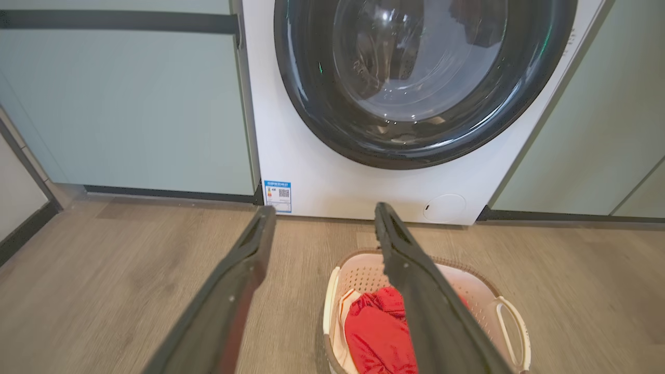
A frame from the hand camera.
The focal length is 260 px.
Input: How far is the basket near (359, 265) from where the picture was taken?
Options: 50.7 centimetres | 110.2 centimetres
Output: 50.7 centimetres
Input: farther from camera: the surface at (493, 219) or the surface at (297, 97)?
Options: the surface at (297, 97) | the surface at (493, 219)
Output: the surface at (493, 219)
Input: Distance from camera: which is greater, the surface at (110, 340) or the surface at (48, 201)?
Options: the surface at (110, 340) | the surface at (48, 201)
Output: the surface at (48, 201)
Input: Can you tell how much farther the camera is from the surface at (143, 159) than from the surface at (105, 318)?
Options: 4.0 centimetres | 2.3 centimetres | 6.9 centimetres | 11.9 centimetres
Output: 11.9 centimetres
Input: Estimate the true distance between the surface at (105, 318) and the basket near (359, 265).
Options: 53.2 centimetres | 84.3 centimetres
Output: 53.2 centimetres
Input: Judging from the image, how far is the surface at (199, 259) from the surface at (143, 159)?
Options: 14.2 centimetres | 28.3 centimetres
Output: 28.3 centimetres
